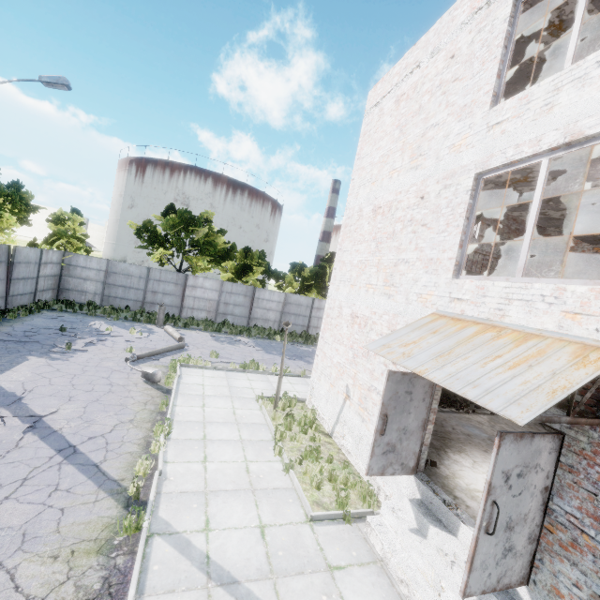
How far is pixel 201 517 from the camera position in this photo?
5668mm

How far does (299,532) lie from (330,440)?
13.0 ft

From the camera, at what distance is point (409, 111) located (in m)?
8.79

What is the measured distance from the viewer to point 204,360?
14.9 metres

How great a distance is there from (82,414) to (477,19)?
1393 centimetres

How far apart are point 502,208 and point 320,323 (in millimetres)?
21841

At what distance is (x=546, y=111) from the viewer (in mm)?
5008

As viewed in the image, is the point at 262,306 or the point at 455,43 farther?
the point at 262,306

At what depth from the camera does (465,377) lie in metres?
4.03

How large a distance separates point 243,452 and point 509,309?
276 inches

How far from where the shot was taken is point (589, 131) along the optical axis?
4367 mm

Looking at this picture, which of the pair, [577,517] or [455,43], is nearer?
[577,517]

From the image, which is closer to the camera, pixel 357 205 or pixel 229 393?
pixel 357 205

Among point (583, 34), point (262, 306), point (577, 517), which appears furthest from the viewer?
point (262, 306)

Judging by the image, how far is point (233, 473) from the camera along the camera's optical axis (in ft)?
23.2

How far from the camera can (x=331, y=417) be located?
1002cm

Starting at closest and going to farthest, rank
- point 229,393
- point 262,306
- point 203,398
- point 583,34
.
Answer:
point 583,34
point 203,398
point 229,393
point 262,306

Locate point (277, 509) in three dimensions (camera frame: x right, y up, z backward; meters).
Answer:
(-0.48, -4.35, -6.23)

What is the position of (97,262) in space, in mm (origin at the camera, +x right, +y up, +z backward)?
(-15582, 2843, -23031)

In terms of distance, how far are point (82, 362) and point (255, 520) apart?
999 centimetres

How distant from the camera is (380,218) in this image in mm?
9281

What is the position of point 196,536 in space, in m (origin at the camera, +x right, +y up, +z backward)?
(-1.81, -4.13, -5.24)

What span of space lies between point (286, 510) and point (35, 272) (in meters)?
21.5
